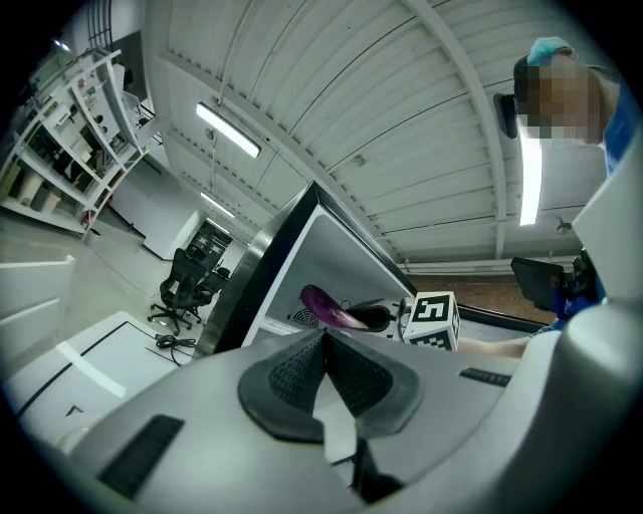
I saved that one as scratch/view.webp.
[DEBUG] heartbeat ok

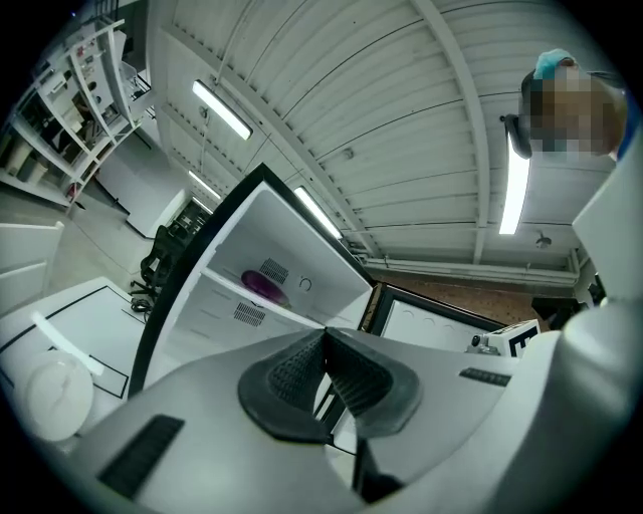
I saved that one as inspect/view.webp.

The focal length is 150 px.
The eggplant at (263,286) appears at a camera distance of 0.37 metres.
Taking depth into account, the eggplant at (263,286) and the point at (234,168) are 3.73 metres apart.
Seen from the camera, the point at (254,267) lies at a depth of 0.40 metres.
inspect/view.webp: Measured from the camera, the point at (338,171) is 2.02 metres away.
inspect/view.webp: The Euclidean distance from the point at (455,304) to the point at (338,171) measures 2.81 metres.
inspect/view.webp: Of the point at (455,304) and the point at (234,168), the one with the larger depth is the point at (234,168).
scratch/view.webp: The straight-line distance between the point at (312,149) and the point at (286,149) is 0.35 metres.
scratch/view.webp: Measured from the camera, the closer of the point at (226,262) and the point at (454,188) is the point at (454,188).
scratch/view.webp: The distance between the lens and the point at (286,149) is 1.71 metres.
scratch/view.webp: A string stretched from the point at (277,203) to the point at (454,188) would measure 3.28 metres.
